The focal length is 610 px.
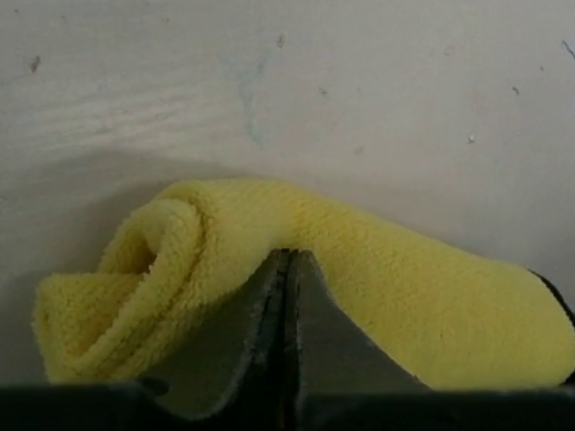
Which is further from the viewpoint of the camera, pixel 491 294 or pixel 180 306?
pixel 491 294

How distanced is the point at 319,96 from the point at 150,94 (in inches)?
1.96

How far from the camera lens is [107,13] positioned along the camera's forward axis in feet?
0.41

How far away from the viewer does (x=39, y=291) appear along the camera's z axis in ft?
0.39

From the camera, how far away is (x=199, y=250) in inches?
4.61

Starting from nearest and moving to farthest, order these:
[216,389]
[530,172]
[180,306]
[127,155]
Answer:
[216,389], [180,306], [127,155], [530,172]

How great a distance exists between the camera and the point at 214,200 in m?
0.12

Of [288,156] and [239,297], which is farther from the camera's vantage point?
[288,156]

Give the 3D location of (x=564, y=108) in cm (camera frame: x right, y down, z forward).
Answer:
(12.0, -4.6, 25.3)

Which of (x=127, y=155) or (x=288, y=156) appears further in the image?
(x=288, y=156)

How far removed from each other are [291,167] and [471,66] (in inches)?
3.25

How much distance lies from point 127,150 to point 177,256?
0.111 feet

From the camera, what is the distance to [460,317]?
0.16 meters

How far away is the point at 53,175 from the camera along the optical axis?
126 mm

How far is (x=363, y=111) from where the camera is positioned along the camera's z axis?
6.96 inches

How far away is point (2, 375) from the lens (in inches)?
5.18

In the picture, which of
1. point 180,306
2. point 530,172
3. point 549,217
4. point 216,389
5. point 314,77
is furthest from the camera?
point 549,217

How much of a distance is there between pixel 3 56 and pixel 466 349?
0.414 ft

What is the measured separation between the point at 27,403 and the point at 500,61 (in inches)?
8.32

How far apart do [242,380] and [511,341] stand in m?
0.11

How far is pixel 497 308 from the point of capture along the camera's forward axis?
165 millimetres

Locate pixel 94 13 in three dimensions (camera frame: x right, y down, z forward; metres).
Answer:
(-0.039, -0.041, 0.122)

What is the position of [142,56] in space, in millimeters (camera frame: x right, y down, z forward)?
(-31, -34, 131)
